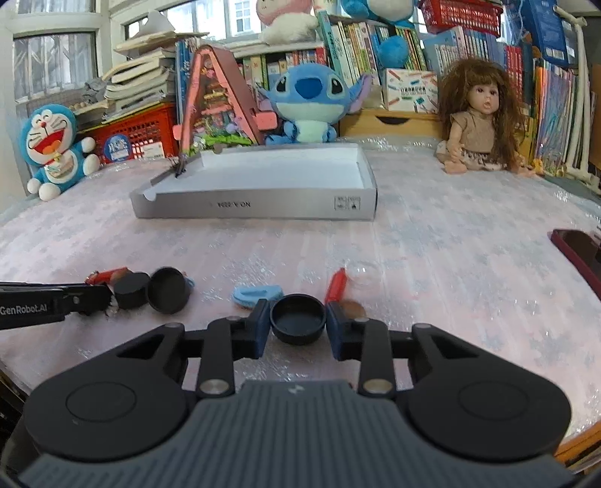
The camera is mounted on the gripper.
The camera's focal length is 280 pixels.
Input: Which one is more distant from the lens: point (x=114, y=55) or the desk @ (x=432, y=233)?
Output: It's point (x=114, y=55).
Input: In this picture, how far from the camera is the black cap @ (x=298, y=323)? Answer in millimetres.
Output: Around 147 millimetres.
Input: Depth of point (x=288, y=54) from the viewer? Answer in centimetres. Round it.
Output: Approximately 53 centimetres.
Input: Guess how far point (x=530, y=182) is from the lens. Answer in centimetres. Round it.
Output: It's about 38 centimetres away.
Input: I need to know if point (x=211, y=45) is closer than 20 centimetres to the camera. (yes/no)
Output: No.
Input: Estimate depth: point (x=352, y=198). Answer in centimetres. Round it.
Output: Somewhere near 28 centimetres.
